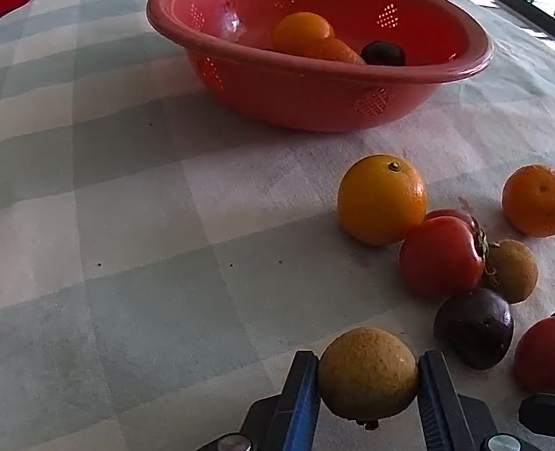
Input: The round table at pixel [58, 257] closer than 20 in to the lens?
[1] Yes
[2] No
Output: 1
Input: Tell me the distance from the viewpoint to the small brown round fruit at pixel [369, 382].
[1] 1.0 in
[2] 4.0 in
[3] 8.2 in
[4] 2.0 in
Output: 2
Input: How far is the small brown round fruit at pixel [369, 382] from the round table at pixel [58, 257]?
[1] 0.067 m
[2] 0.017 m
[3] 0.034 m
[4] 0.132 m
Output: 4
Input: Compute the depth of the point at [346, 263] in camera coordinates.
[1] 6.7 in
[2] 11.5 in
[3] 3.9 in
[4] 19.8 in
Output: 1
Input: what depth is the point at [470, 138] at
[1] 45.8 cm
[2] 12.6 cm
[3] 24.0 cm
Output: 3
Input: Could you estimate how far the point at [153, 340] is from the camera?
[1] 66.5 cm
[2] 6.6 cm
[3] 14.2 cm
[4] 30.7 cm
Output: 3
